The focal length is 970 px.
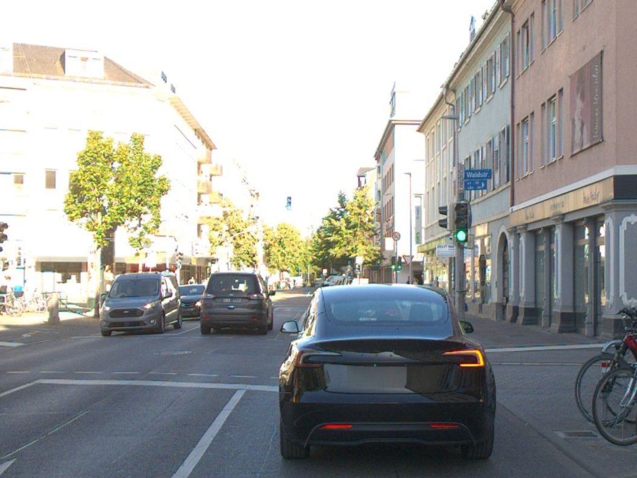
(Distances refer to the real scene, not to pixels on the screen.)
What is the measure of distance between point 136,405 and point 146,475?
14.1 feet

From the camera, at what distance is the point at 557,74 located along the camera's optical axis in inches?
1119

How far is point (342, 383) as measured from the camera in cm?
751

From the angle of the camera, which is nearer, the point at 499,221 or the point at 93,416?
the point at 93,416

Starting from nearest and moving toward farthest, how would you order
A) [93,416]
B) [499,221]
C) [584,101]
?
1. [93,416]
2. [584,101]
3. [499,221]

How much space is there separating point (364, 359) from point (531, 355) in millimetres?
12698

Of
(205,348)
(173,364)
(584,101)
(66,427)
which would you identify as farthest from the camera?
(584,101)

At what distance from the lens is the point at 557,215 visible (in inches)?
1089

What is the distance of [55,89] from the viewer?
7877 cm

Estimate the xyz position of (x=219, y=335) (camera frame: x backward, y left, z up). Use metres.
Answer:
(-26.02, 2.64, -2.46)

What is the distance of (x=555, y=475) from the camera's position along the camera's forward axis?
7.60 metres

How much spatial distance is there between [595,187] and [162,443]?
17.5 metres

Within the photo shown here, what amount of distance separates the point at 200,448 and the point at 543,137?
23.7 metres

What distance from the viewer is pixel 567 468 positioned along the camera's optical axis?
7889mm

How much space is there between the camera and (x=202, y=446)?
29.4 feet

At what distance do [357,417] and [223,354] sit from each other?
12521 millimetres

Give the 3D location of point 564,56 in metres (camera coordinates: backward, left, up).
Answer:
(-27.60, -7.04, 4.95)

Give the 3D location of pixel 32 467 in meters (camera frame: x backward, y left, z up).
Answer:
(-7.84, 2.28, -1.74)

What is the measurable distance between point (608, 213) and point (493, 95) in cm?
1692

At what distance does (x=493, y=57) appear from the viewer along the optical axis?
39.6m

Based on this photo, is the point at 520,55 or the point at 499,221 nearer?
the point at 520,55

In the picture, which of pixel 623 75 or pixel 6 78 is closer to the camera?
pixel 623 75

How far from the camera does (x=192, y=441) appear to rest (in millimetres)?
9107
